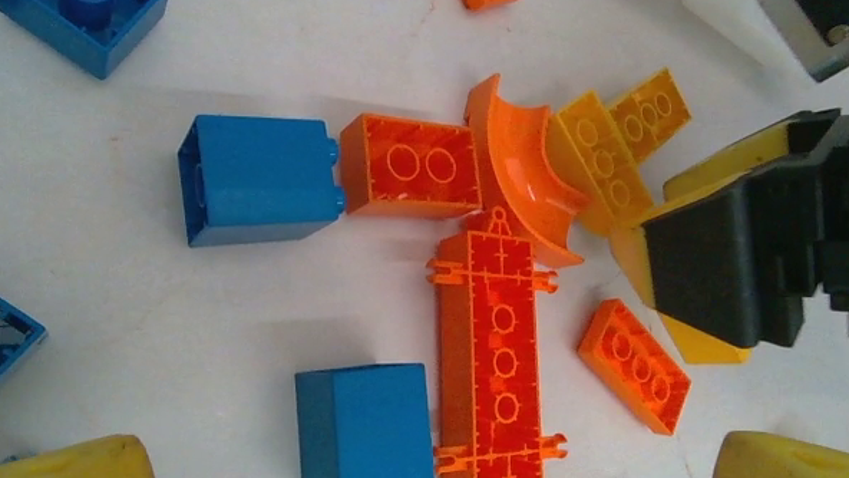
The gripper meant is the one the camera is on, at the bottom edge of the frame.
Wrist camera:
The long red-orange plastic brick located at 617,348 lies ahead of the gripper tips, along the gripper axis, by 15 centimeters.
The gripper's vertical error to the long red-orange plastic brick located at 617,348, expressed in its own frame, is 8 centimeters down.
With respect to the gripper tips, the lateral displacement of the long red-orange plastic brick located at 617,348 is 9 centimeters right.
